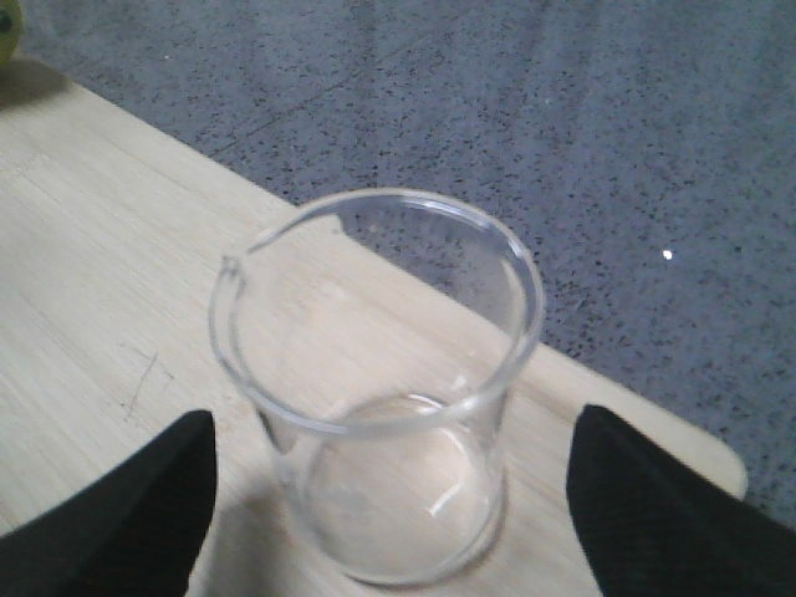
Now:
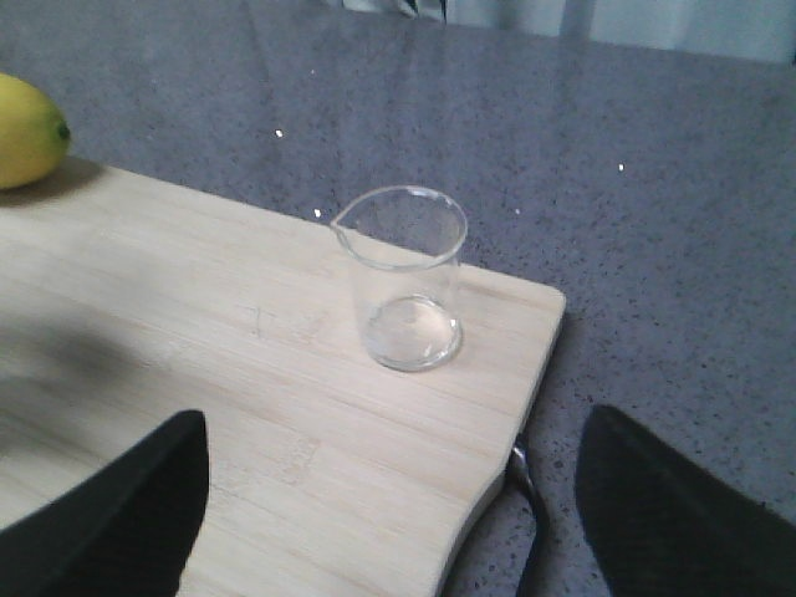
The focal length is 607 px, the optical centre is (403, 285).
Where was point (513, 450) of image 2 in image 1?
out of view
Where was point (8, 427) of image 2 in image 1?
out of view
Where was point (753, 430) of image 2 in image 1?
out of view
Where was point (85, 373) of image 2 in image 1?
out of view
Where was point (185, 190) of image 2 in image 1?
[153, 133]
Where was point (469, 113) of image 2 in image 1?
[616, 85]
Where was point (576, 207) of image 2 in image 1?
[777, 267]
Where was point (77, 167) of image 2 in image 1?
[36, 77]
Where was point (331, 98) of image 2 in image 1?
[420, 40]
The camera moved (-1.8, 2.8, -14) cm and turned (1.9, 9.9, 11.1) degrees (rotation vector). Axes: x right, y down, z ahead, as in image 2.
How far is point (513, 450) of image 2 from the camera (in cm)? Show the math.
Same point in image 1: out of view, so can't triangulate
Depth by eye ≈ 22.9 cm
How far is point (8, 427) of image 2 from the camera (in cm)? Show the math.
Same point in image 1: out of view, so can't triangulate
Depth by eye ≈ 24.3 cm
